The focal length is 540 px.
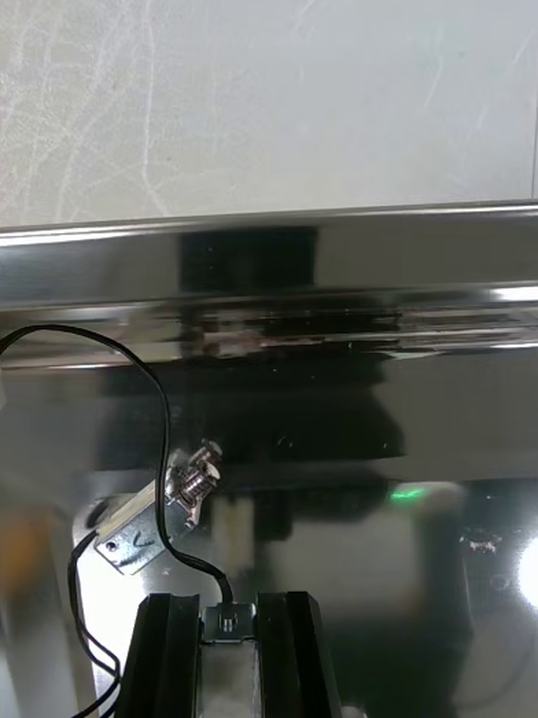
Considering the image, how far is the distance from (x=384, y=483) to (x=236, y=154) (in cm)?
7.7

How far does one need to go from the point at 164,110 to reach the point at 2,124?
0.104ft

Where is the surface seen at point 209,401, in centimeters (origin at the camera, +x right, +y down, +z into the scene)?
(-1.3, 0.9, 11.5)

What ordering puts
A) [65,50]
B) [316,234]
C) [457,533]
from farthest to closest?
[457,533]
[65,50]
[316,234]

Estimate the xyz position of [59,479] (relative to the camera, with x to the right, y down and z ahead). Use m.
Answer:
(-0.047, 0.027, 0.118)

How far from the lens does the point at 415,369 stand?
11.5 cm

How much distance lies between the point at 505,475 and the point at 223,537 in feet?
0.21

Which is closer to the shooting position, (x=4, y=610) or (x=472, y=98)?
(x=472, y=98)

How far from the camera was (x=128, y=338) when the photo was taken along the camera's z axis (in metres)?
0.11

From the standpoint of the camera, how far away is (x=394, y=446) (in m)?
0.12

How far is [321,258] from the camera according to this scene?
7.8 cm

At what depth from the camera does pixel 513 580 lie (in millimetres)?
129

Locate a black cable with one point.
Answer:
(165,426)

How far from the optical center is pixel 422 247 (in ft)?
0.26

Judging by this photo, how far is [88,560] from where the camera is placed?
123mm

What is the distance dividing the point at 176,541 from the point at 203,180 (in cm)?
7.9

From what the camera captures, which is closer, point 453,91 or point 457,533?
point 453,91

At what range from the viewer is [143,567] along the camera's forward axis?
124mm
